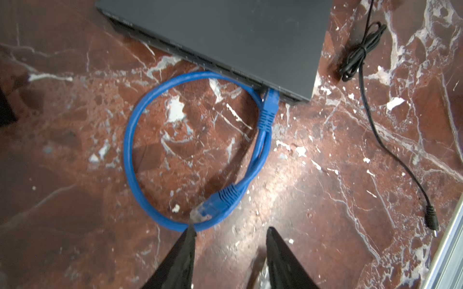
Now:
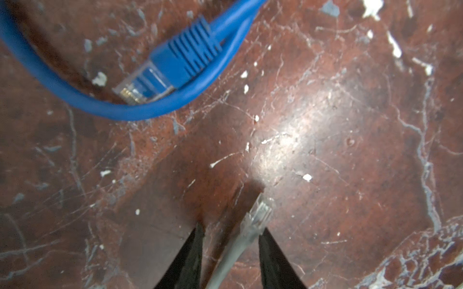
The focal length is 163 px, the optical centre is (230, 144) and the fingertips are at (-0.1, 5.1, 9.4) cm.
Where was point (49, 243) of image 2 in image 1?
out of view
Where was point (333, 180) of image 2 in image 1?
[306, 240]
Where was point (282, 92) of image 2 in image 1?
[268, 196]
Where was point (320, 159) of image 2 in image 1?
[295, 228]
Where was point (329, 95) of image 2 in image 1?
[292, 193]
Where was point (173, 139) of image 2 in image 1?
[213, 233]
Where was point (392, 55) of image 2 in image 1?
[317, 169]
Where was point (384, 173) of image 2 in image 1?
[334, 229]
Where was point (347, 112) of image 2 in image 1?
[303, 200]
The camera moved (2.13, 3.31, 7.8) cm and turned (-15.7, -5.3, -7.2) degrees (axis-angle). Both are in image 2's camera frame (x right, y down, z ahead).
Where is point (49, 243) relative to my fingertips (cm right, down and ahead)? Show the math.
In image 1: out of view, so can't triangulate
Depth ≈ 8.9 cm
Right of the camera ≈ -10.0 cm
Down from the camera ≈ 5.1 cm
From the fingertips = (right, down, depth) − fingertips = (-10.0, 5.1, 8.9) − (-0.1, 5.1, 9.4) = (-9.9, 0.0, -0.5) cm
Between the fingers? no
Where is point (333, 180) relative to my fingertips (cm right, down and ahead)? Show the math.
In image 1: (306, 240)
Lens distortion: small
Corrected for the turn = (306, 240) rotated by (15.7, 5.3, 7.2) degrees = (306, 198)
Shift in x = 306 − 333 = -27 px
Pixels from centre = 306 − 230 = 76 px
Depth = (focal length × move right − pixels from centre × move ahead) ÷ shift = (163 × 2.13 − 76 × 7.8) ÷ (-27) = (347.19 − 592.8) ÷ (-27) = -245.61 ÷ (-27) = 9.1 cm
Right of the camera = (x − centre x) × depth ÷ focal length = (333 − 230) × 9.1 ÷ 163 = 5.8 cm
Down from the camera = (y − centre y) × depth ÷ focal length = (180 − 144) × 9.1 ÷ 163 = 2.0 cm
From the fingertips = (right, down, depth) − fingertips = (5.8, 2.0, 9.1) − (-0.1, 5.1, 9.4) = (5.9, -3.1, -0.3) cm
Between the fingers? no
